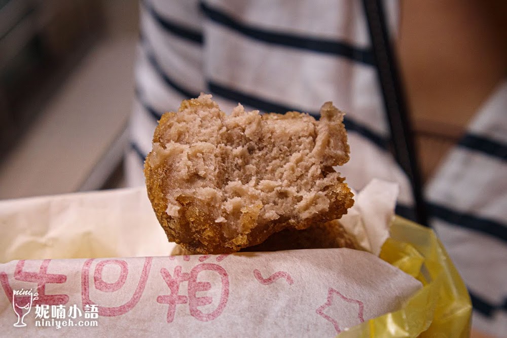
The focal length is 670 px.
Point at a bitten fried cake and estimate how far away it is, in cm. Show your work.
Location: (245, 175)
Edge pixels: (146, 184), (348, 158)
Size in pixels = √((348 − 146)² + (184 − 158)²) = 204 px
Real size ≈ 4.8 cm
Depth = focal length × real size / size in pixels = 670 × 4.8 / 204 = 15.8 cm
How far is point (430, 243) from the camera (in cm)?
18.3
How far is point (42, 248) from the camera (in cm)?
18.1
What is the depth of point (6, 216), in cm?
18.0
